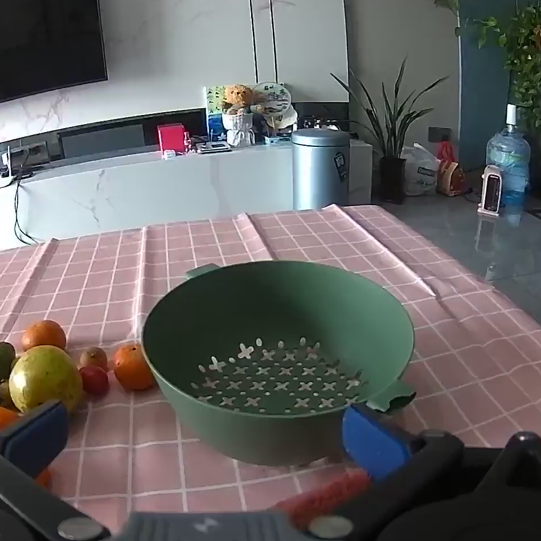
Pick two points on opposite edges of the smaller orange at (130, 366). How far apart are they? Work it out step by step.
Actual size ≈ 4.1 cm
Endpoints: (122, 346), (140, 390)
Size in pixels = √((140 - 122)² + (390 - 346)²) = 48 px
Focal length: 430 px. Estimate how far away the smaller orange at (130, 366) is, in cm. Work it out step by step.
Depth = focal length · actual size / size in pixels = 430 · 4.1 / 48 = 36.7 cm
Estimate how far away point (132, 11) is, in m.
1.61
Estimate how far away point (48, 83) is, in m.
1.65
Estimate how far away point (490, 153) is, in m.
1.93
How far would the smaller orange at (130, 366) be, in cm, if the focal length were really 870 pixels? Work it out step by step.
Depth = focal length · actual size / size in pixels = 870 · 4.1 / 48 = 74.3 cm
